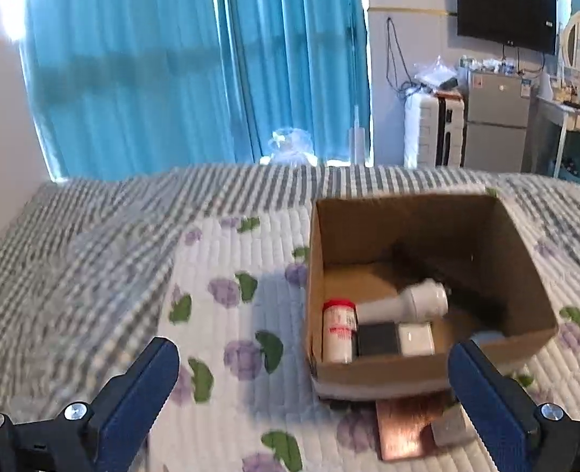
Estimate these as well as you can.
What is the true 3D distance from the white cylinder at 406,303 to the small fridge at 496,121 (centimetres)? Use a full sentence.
A string stretched from the white cylinder at 406,303 to the small fridge at 496,121 would measure 174 cm.
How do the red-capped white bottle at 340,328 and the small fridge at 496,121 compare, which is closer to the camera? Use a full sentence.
Between the red-capped white bottle at 340,328 and the small fridge at 496,121, the one closer to the camera is the red-capped white bottle.
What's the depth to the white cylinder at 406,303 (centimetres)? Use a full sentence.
The distance from the camera to the white cylinder at 406,303 is 32 cm.
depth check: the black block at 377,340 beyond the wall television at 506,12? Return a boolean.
False
